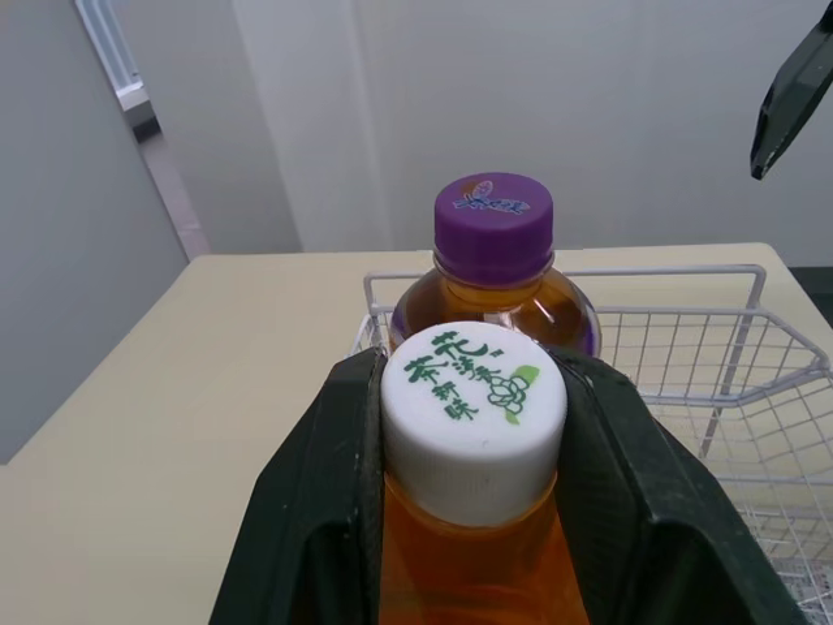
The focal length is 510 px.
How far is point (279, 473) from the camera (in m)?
0.07
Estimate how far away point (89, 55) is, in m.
0.67
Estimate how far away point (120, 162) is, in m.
0.73
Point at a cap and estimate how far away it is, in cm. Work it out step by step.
Pixel: (473, 391)
Edge pixels: (473, 322), (473, 526)
Size in pixels = 526 - 322 = 204 px
Actual size ≈ 3.4 cm
Distance from the camera = focal length × actual size / size in pixels = 510 × 3.4 / 204 = 8.5 cm
